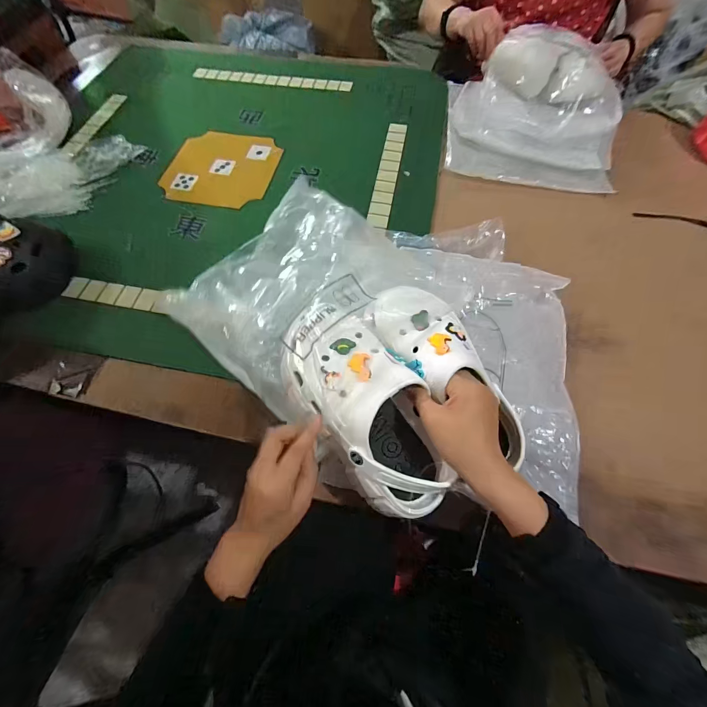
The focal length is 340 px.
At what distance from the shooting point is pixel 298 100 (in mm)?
766

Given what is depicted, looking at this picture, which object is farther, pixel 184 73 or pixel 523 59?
pixel 184 73

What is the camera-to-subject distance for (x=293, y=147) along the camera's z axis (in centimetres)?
70.8

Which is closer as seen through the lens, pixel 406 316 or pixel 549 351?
pixel 406 316

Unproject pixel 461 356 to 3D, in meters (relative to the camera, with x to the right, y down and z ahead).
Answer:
(0.111, 0.003, 0.349)

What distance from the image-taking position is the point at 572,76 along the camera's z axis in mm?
638

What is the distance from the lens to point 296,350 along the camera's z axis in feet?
1.189

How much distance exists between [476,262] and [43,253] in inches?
25.85

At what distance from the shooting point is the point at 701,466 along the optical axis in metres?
0.563

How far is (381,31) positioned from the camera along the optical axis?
142.2cm

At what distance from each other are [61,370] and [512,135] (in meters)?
0.875

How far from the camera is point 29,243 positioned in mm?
489

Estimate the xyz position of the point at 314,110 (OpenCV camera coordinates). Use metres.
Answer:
(-0.088, -0.544, 0.755)

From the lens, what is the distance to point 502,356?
495 millimetres

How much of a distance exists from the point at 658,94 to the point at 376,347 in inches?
42.62

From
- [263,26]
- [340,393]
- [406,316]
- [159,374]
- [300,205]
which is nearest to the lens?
[340,393]

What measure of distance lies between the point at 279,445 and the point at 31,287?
0.468m

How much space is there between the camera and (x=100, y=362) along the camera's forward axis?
18.94 inches

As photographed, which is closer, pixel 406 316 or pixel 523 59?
pixel 406 316

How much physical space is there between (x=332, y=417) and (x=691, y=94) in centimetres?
114.1

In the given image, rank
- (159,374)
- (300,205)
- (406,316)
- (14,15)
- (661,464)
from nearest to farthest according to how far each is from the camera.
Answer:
1. (406,316)
2. (159,374)
3. (300,205)
4. (661,464)
5. (14,15)

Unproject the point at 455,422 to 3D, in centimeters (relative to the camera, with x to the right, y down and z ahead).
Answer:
(9.4, 6.3, 30.9)

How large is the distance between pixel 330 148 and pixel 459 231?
346 millimetres
